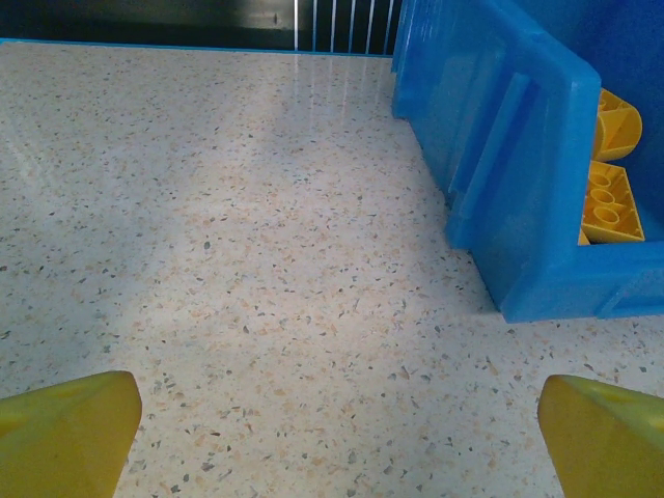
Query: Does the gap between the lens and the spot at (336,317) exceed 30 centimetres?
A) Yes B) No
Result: B) No
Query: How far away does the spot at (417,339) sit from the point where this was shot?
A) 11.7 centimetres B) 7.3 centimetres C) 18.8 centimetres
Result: C) 18.8 centimetres
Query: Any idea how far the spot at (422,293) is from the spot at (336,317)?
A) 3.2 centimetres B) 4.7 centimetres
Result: B) 4.7 centimetres
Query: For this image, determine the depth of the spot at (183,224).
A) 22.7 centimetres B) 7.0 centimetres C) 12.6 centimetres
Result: A) 22.7 centimetres
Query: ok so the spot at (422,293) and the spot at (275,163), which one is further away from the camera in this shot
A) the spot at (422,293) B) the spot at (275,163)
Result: B) the spot at (275,163)
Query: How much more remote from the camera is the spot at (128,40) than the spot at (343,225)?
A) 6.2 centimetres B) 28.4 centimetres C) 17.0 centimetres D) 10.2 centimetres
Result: C) 17.0 centimetres
